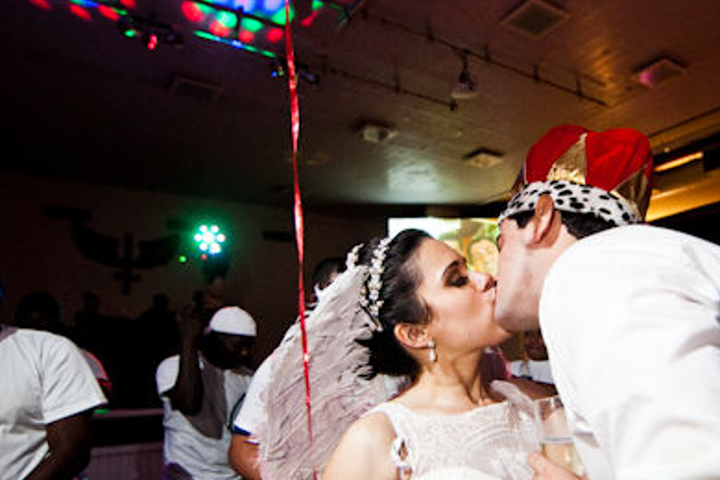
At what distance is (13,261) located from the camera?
11.6m

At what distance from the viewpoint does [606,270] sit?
0.83 meters

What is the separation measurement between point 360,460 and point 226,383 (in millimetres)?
3044

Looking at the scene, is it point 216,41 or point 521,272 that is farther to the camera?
point 216,41

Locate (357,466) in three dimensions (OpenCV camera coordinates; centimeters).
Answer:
(0, 59, 150)

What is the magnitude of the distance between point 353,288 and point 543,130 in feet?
23.7

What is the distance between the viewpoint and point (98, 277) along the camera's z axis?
1205 centimetres

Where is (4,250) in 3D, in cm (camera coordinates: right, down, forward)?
(-584, 29, 1158)

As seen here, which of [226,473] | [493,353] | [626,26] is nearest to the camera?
[493,353]

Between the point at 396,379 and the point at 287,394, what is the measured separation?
1.45 feet

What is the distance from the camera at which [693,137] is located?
8930 mm

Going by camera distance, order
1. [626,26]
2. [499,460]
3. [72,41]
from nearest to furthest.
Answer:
[499,460] → [626,26] → [72,41]

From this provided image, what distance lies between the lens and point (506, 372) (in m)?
2.31

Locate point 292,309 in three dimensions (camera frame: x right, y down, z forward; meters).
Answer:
(-1.38, 1.60, 13.53)

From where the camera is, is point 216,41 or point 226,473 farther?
point 216,41

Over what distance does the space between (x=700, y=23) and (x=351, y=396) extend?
5987 millimetres

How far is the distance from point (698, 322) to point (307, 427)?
1.76 metres

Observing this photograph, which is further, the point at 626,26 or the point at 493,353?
the point at 626,26

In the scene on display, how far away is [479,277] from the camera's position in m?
1.88

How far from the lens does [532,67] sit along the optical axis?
7099mm

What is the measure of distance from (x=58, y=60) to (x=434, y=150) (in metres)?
5.01

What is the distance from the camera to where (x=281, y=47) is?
723 centimetres

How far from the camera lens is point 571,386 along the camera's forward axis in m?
0.89
